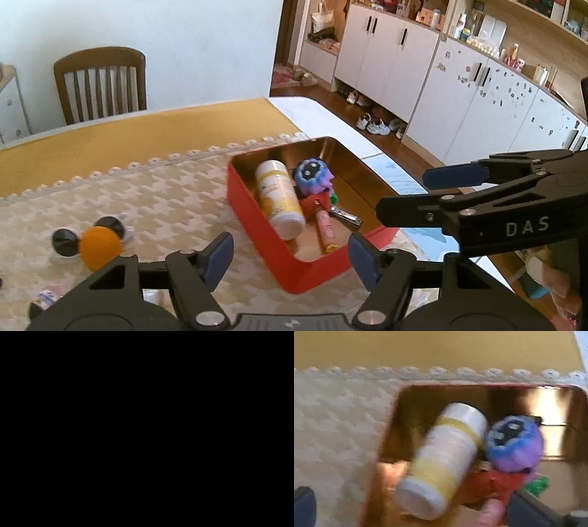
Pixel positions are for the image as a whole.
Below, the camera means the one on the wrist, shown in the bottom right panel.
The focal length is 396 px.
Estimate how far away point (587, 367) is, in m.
0.466
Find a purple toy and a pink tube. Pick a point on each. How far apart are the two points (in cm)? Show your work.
Purple toy: pixel (515, 442), depth ≈ 31.6 cm
Pink tube: pixel (483, 521), depth ≈ 29.6 cm
Offset in the image plane ≈ 6.7 cm
Depth offset = 31.6 − 29.6 = 2.0 cm
Distance = √(offset in the image plane² + depth offset²) = √(6.7² + 2.0²) = 7.0 cm
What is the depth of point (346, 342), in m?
0.574
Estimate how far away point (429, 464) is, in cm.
31.2
